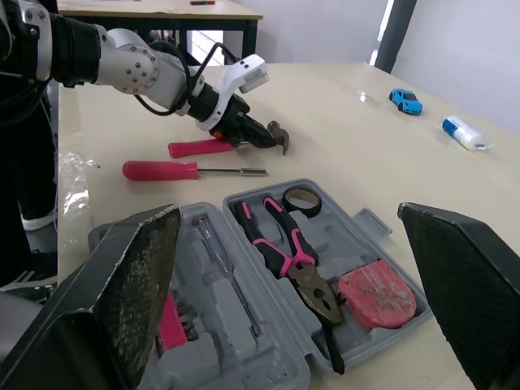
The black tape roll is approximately four centimetres in width.
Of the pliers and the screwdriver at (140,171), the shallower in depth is the pliers.
